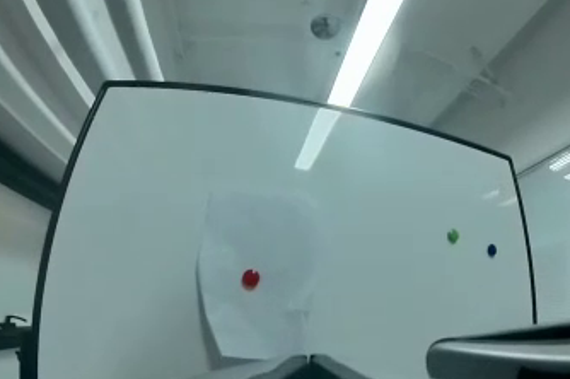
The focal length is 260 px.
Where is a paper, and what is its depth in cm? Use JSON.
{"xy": [258, 294], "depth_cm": 42.8}
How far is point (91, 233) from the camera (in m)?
0.391
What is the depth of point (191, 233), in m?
0.435
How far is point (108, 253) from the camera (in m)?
0.391
